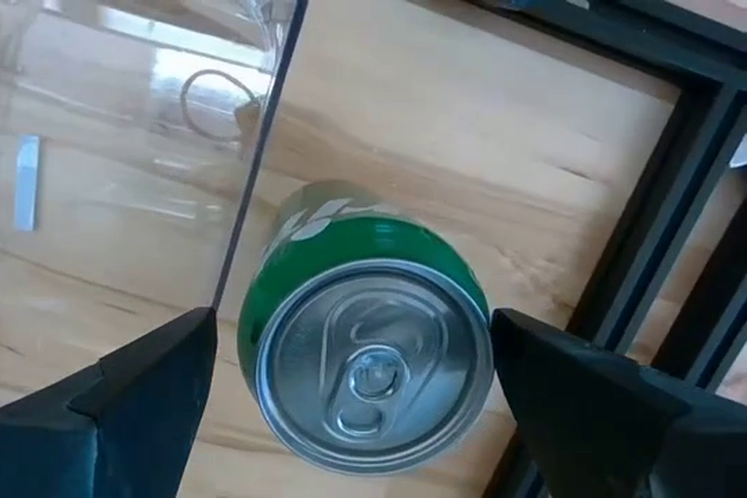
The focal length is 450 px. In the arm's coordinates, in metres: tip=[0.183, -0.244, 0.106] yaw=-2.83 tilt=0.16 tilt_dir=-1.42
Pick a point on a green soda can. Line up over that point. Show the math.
Green soda can: pixel (367, 345)
Going straight down, the gripper lands at: (355, 328)
Offset right in the picture ≈ 0.003 m
Offset up in the picture ≈ -0.002 m
Picture right, in the arm's axes = (cos(yaw), sin(yaw)) = (cos(-2.83), sin(-2.83)) = (-0.952, -0.307)
Picture up, in the arm's axes = (-sin(yaw), cos(yaw)) = (0.307, -0.952)
Move = offset right · picture right + offset up · picture up = 0.003 · (-0.952, -0.307) + (-0.002) · (0.307, -0.952) = (-0.003, 0.001) m
New position = tip + move = (0.183, -0.244) + (-0.003, 0.001) = (0.180, -0.243) m
Distance to move = √((-0.003)² + 0.001²) = 0.003 m
Lined up before the move (within 0.02 m)? 0.003 < 0.02, so yes
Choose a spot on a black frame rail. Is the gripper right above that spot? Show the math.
Black frame rail: pixel (650, 237)
Going straight down, the gripper lands at: (355, 328)
Offset right in the picture ≈ 0.150 m
Offset up in the picture ≈ 0.006 m
Picture right, in the arm's axes = (cos(yaw), sin(yaw)) = (cos(-2.83), sin(-2.83)) = (-0.952, -0.307)
Picture up, in the arm's axes = (-sin(yaw), cos(yaw)) = (0.307, -0.952)
Move = offset right · picture right + offset up · picture up = 0.150 · (-0.952, -0.307) + 0.006 · (0.307, -0.952) = (-0.141, -0.052) m
New position = tip + move = (0.183, -0.244) + (-0.141, -0.052) = (0.042, -0.296) m
Distance to move = √((-0.141)² + (-0.052)²) = 0.150 m
Lined up (within 0.02 m)? 0.150 ≥ 0.02, so no
